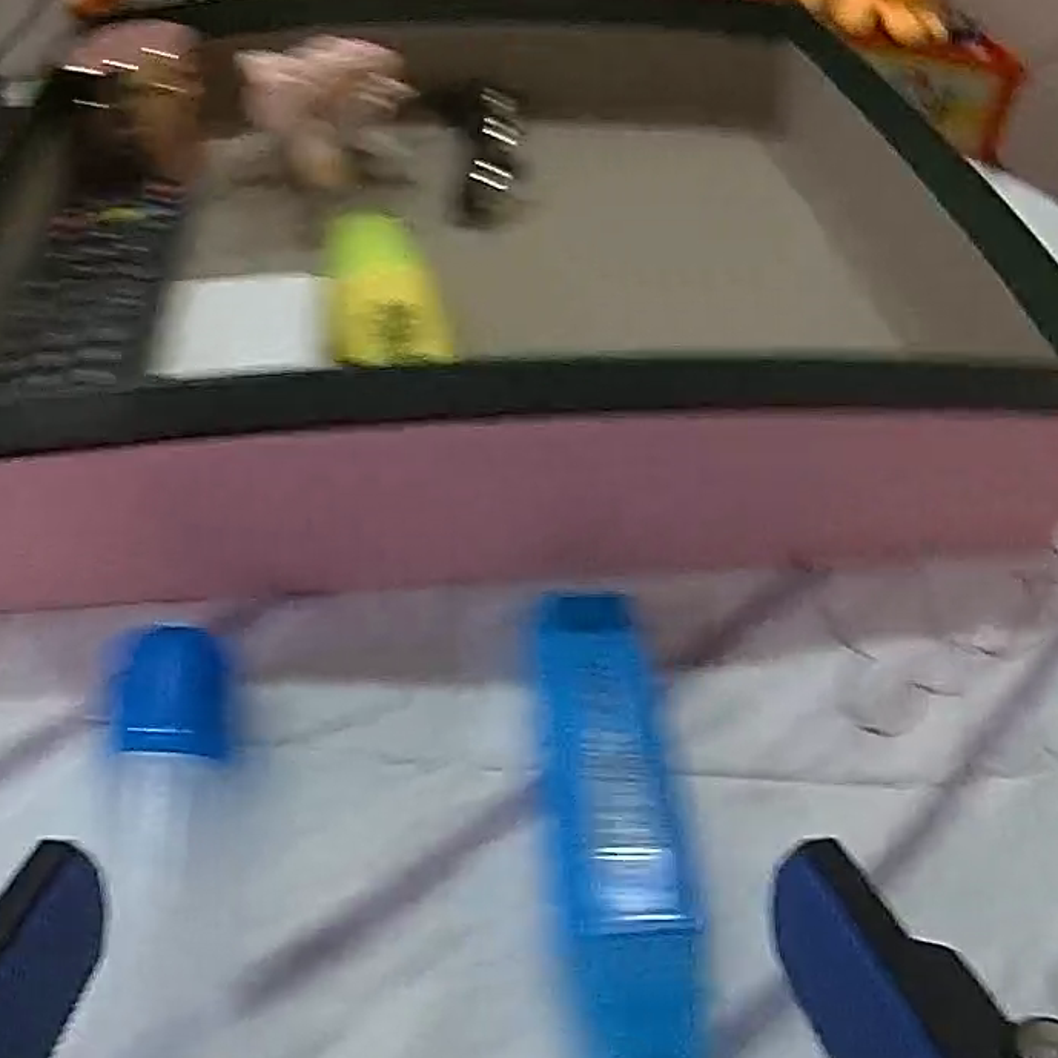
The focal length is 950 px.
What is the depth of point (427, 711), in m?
0.185
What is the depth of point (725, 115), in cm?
33.3
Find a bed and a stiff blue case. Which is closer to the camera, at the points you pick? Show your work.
Bed: pixel (989, 688), depth: about 18.5 cm
Stiff blue case: pixel (614, 856), depth: about 15.4 cm
Compare the depths: 15.4 < 18.5
Closer to the camera: stiff blue case
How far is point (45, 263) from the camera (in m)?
0.254
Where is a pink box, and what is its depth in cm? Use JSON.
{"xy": [486, 501], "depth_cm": 18.6}
